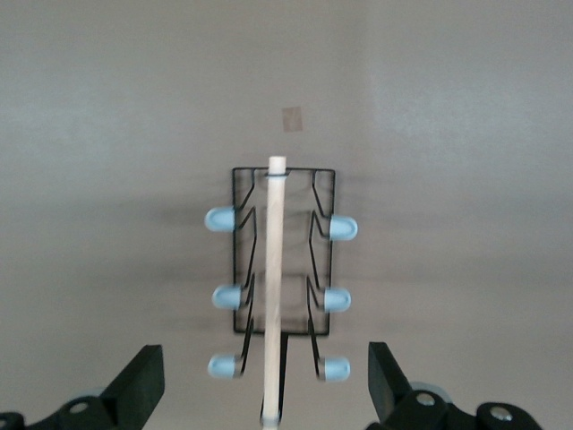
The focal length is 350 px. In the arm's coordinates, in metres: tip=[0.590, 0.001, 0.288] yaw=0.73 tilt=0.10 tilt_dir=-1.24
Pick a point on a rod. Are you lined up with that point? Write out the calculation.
Rod: at (277, 163)
Where the gripper would land: (282, 270)
Gap right in the picture ≈ -0.002 m
Gap up in the picture ≈ 0.085 m
Picture right, in the arm's axes = (cos(yaw), sin(yaw)) = (cos(0.73), sin(0.73)) = (0.745, 0.667)
Picture up, in the arm's axes = (-sin(yaw), cos(yaw)) = (-0.667, 0.745)
Move = gap right × picture right + gap up × picture up = -0.002 × (0.745, 0.667) + 0.085 × (-0.667, 0.745) = (-0.058, 0.062) m
Goal = tip + move = (0.590, 0.001) + (-0.058, 0.062) = (0.532, 0.063) m
Length of the move = √((-0.058)² + 0.062²) = 0.085 m
Lined up (within 0.02 m)? 0.085 ≥ 0.02, so no
